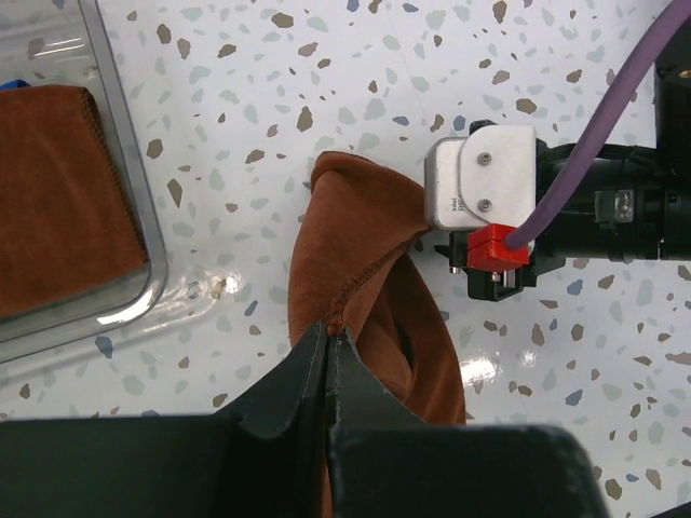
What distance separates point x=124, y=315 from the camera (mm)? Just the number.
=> 367
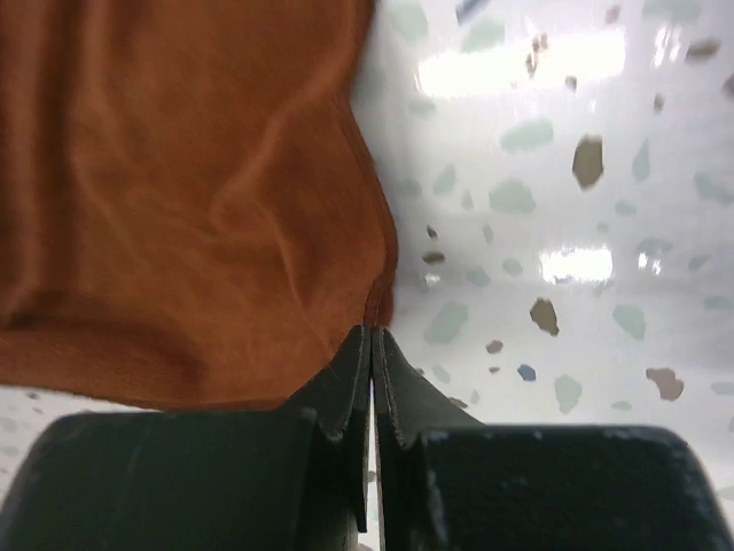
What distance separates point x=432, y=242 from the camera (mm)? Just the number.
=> 215
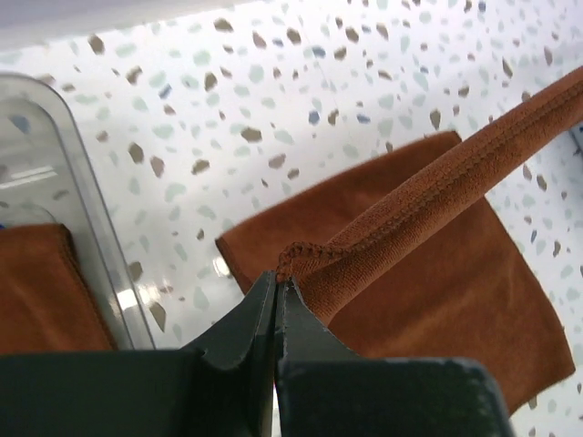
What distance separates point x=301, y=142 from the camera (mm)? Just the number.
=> 375
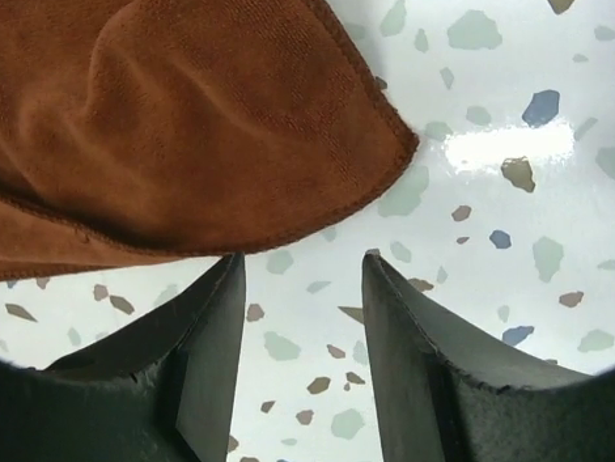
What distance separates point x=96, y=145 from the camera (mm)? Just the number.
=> 215
